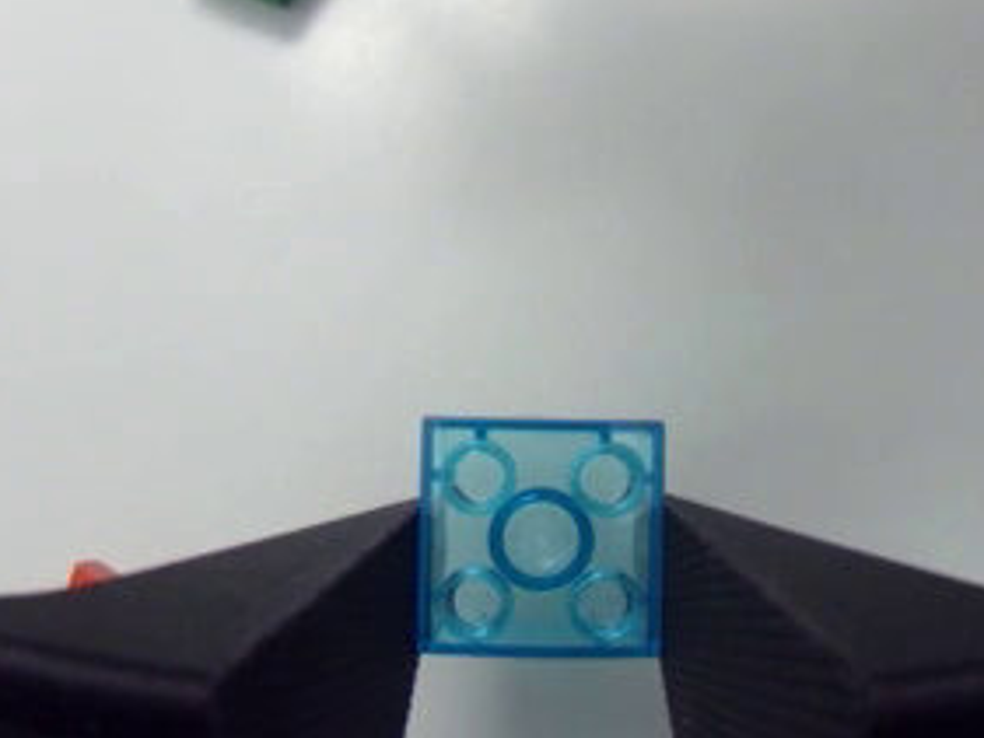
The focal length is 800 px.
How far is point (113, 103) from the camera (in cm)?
17.0
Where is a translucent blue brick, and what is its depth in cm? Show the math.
Position in the image: (544, 536)
Endpoints: (538, 657), (542, 422)
Size in pixels = √((542 - 538)² + (657 - 422)²) = 235 px
Actual size ≈ 3.0 cm
Depth = focal length × actual size / size in pixels = 800 × 3.0 / 235 = 10.2 cm
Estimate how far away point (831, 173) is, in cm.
16.7
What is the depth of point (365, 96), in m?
0.171
